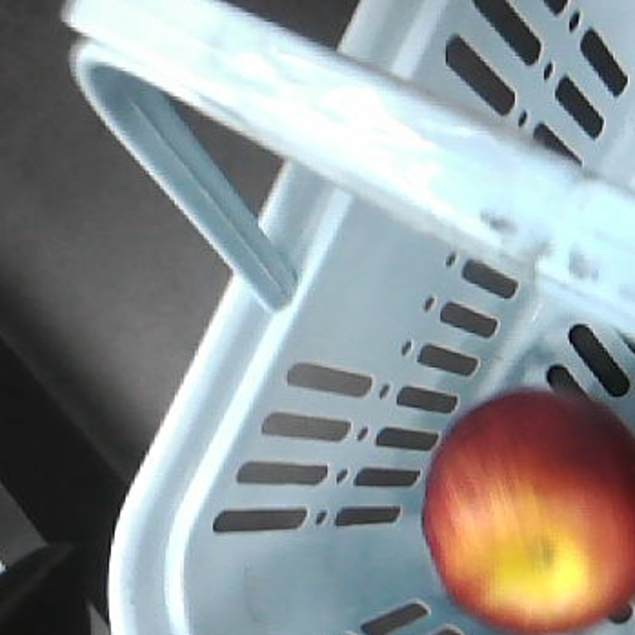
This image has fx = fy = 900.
### How far should the end effector advance along its axis to be level with the apple at (544, 495)? No need to be exact. Don't use digits.
Fourteen centimetres

### Looking at the gripper, is the apple at (544, 495) off to its left or its right?
Right

